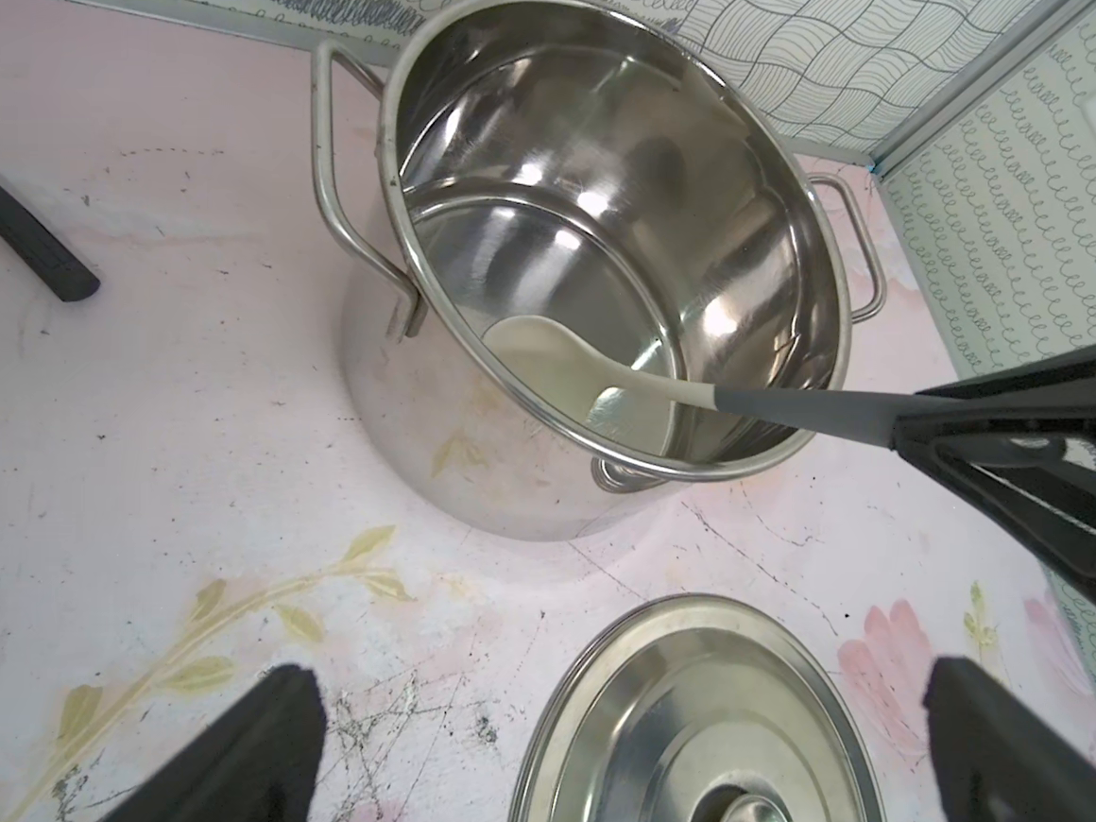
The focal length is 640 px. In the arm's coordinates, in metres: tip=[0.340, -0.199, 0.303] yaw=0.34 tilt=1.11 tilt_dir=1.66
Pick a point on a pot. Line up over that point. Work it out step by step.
Pot: pixel (611, 111)
Spot straight below the gripper: (354, 758)
Offset right in the picture ≈ 0.072 m
Offset up in the picture ≈ 0.344 m
Picture right, in the arm's axes = (cos(yaw), sin(yaw)) = (cos(0.34), sin(0.34)) = (0.943, 0.333)
Picture up, in the arm's axes = (-sin(yaw), cos(yaw)) = (-0.333, 0.943)
Move = offset right × picture right + offset up × picture up = 0.072 × (0.943, 0.333) + 0.344 × (-0.333, 0.943) = (-0.047, 0.348) m
Target = tip + move = (0.340, -0.199) + (-0.047, 0.348) = (0.293, 0.149) m
Distance to move = √((-0.047)² + 0.348²) = 0.351 m
Lined up before the move (within 0.02 m)? 0.351 ≥ 0.02, so no
